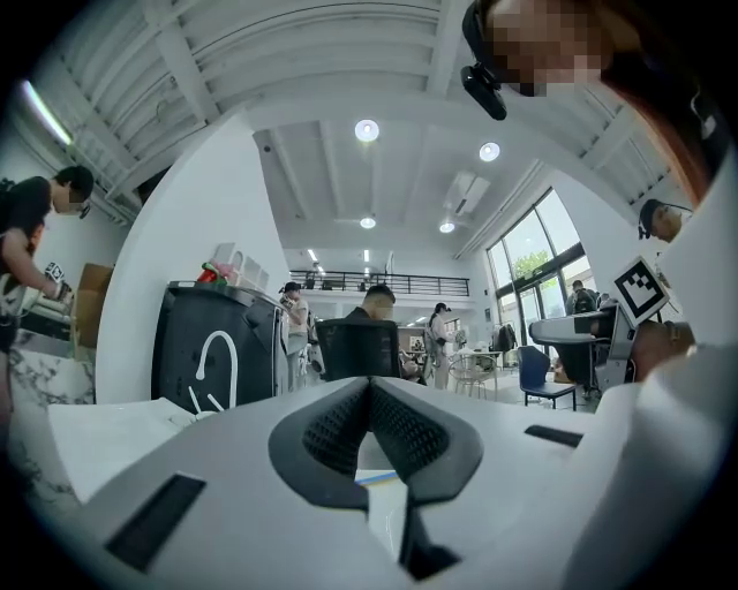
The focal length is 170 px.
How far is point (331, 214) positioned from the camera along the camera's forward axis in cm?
673.0

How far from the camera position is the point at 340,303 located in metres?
6.746

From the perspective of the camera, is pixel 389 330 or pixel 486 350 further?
pixel 486 350

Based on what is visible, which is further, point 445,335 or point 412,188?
point 412,188

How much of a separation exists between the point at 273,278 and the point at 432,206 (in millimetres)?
5954

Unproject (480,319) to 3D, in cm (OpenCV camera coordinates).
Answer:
(426.5, 103.4, 595.4)

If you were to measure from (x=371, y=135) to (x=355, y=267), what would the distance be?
5.097 metres

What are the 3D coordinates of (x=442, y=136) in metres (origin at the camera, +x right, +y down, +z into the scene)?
(2.027, -4.285, 3.620)

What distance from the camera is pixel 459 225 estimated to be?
616.8 centimetres

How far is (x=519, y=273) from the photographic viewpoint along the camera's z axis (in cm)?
470.5

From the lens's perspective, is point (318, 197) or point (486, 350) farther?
point (318, 197)

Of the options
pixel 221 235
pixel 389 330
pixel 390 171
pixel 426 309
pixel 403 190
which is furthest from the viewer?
pixel 426 309

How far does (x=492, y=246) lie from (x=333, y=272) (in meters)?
6.539

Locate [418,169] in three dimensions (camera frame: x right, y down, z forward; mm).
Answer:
(1579, -3895, 4764)

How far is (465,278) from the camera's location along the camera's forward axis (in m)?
6.981

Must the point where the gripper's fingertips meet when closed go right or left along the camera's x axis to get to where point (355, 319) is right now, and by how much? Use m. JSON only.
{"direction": "left", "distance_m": 0.071}

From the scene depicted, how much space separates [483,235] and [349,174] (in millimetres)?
5253

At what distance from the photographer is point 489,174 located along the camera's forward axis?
4.354 meters

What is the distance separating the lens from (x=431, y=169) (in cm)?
466.3

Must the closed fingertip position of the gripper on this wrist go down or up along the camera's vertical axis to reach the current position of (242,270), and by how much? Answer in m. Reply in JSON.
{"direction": "up", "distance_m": 0.366}

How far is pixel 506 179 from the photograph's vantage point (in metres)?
4.072

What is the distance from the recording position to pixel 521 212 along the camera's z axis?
4.345 m

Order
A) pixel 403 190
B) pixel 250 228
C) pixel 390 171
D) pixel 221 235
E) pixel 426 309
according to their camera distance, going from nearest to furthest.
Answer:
1. pixel 221 235
2. pixel 250 228
3. pixel 390 171
4. pixel 403 190
5. pixel 426 309

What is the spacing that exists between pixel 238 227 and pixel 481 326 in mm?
7512

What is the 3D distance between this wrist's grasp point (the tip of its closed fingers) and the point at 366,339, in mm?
784

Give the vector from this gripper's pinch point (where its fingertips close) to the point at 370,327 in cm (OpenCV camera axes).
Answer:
(0.5, 12.1, 74.3)

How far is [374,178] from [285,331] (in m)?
5.773
